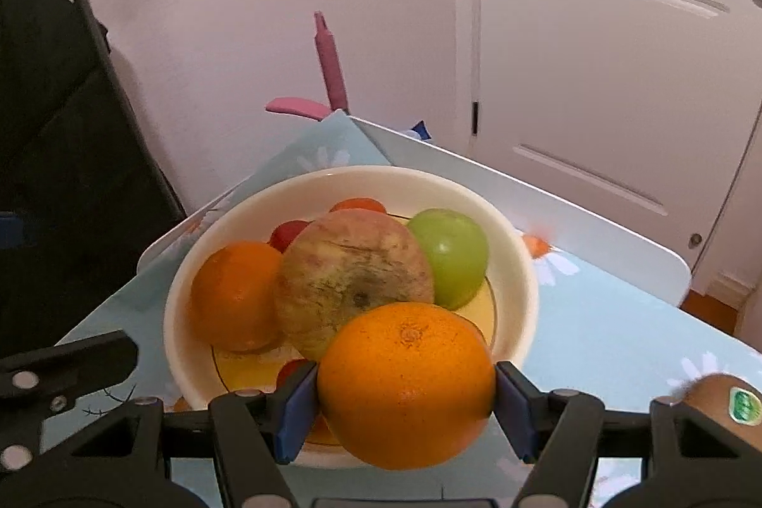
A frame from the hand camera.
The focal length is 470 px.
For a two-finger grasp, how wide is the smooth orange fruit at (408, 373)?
1.9 in
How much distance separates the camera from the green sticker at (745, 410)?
6.7 in
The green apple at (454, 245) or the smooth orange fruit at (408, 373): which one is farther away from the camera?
the green apple
